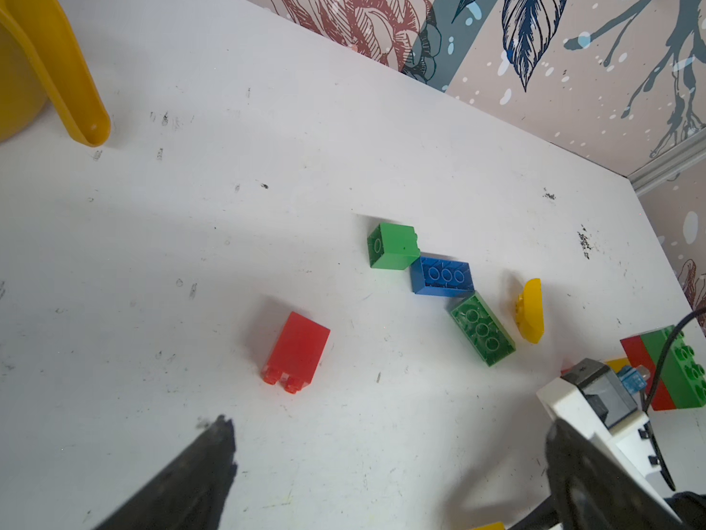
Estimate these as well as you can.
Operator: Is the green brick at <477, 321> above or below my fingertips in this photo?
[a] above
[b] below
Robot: a
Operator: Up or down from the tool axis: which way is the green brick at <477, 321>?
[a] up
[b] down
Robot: b
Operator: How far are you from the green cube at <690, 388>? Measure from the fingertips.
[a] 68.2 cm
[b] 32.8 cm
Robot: b
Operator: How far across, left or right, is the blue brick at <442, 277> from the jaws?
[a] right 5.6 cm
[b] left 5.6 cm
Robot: a
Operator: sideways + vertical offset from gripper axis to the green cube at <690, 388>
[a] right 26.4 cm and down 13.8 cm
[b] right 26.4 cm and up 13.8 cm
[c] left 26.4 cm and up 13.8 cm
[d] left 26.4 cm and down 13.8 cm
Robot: a
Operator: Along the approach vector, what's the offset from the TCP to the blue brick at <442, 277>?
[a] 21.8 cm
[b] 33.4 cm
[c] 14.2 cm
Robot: a
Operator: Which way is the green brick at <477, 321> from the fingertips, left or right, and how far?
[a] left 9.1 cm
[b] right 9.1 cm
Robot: b
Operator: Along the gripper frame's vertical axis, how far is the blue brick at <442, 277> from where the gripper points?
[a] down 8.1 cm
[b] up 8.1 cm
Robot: a
